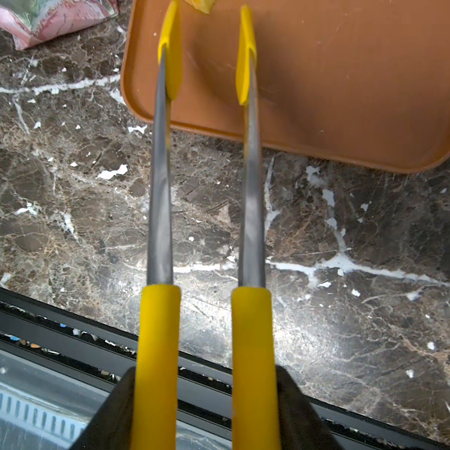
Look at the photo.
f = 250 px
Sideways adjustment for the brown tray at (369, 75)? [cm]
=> Close to 12.8 cm right.
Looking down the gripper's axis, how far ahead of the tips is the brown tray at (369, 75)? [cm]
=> Close to 16.5 cm.
